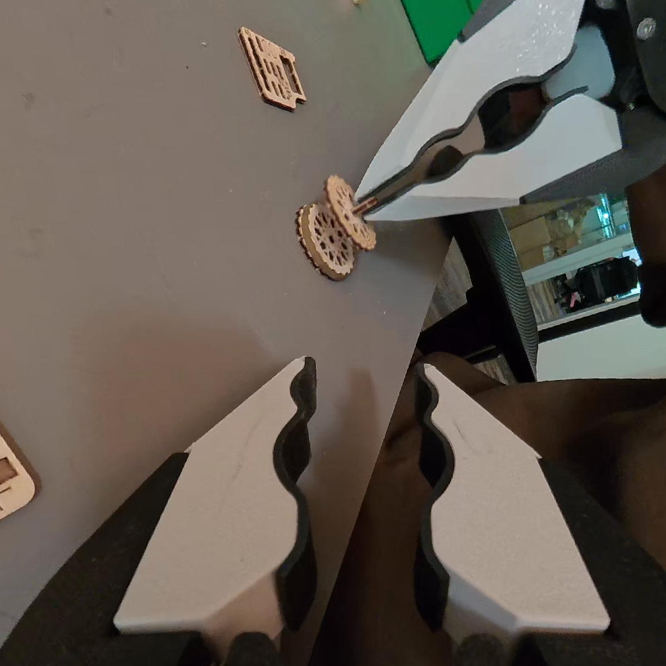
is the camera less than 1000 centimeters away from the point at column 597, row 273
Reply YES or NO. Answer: YES
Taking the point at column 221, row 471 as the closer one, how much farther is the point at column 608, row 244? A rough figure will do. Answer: 354 centimeters
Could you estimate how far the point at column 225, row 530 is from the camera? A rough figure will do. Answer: 7 centimeters
